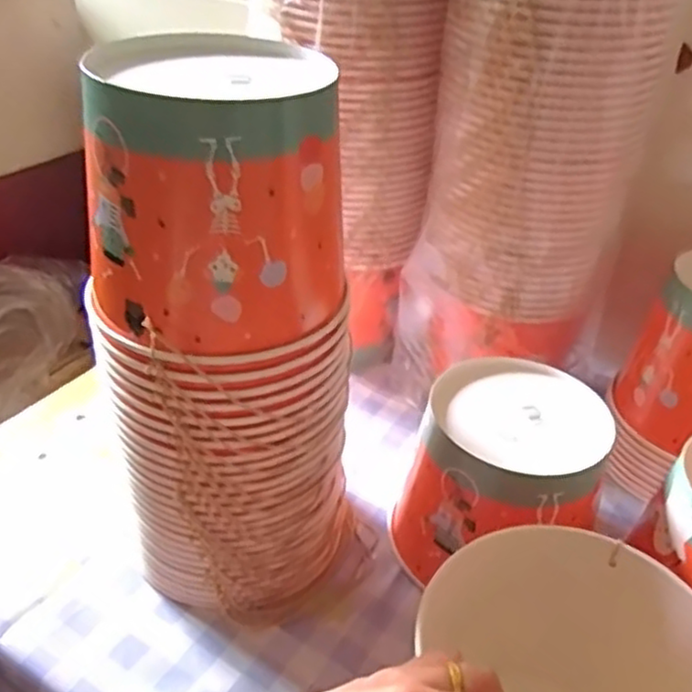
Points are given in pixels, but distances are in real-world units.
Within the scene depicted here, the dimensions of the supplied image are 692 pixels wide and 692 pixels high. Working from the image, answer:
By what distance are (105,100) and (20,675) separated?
37.6cm

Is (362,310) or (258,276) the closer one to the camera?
(258,276)

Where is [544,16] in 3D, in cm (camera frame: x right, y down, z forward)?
(13.5, -22.3, 48.4)

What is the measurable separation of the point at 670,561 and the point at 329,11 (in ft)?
1.541

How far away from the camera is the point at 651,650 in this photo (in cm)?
40.0

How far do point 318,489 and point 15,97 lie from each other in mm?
954

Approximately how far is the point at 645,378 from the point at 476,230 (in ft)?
0.634

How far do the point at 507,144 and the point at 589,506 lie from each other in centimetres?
27.3

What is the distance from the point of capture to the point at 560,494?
468 millimetres

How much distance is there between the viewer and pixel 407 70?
0.590m

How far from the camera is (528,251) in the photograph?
574mm

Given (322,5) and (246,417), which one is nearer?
(246,417)

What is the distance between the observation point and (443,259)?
602mm

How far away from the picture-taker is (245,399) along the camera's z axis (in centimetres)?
40.5

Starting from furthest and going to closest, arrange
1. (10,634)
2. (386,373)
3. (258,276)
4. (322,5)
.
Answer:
(386,373), (322,5), (10,634), (258,276)

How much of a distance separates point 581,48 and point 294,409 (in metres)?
0.314

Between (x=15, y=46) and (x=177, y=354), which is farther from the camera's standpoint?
(x=15, y=46)

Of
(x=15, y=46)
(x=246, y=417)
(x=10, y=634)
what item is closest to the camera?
(x=246, y=417)

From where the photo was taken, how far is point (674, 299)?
57.5 cm

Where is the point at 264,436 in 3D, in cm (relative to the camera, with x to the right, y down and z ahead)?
(-4.9, 5.5, 42.6)

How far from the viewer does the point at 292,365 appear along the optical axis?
0.413 m

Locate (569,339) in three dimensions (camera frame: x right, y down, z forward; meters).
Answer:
(0.206, -0.006, 0.646)

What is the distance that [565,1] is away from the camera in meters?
0.474
